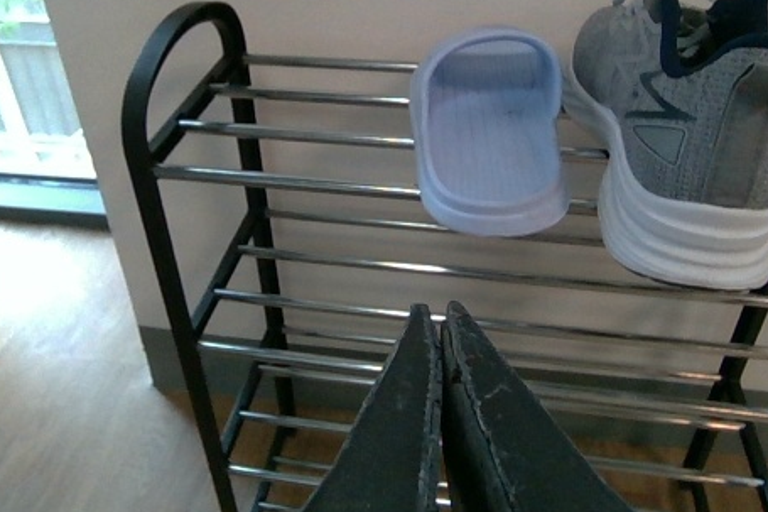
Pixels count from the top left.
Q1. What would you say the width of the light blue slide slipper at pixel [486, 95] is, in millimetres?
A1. 88 millimetres.

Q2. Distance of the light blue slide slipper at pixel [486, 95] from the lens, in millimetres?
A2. 470 millimetres.

